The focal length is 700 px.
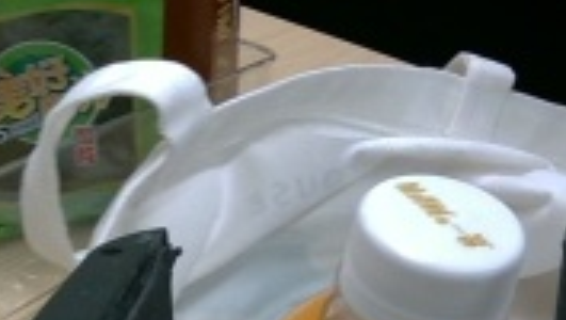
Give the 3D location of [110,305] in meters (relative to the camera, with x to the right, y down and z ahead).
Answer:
(-0.020, 0.017, 0.080)

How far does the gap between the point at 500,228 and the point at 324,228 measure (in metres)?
0.190

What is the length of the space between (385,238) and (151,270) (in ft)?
0.131

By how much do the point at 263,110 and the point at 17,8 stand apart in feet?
0.423

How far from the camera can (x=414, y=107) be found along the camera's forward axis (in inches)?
11.65

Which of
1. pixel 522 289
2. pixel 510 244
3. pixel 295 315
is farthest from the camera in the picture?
pixel 522 289

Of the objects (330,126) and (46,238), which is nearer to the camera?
(46,238)

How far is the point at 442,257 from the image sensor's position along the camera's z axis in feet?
0.360

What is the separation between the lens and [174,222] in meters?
0.246

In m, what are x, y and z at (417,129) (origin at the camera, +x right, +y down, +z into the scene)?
(0.057, -0.012, 0.297)

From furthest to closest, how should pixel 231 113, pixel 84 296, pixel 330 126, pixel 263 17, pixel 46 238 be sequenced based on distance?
pixel 263 17, pixel 330 126, pixel 46 238, pixel 231 113, pixel 84 296

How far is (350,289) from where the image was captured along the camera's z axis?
12.0 cm

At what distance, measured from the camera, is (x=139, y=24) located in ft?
1.073

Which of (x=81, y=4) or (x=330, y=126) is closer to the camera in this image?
(x=330, y=126)

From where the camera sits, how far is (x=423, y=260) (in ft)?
0.359

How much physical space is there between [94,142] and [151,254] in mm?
239

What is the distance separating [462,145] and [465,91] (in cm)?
2.9

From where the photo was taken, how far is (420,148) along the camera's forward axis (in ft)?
0.941

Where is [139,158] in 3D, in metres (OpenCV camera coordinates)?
(-0.071, 0.000, 0.348)

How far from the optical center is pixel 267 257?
0.317 metres

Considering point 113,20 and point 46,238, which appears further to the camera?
point 113,20

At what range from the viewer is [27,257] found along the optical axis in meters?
0.352
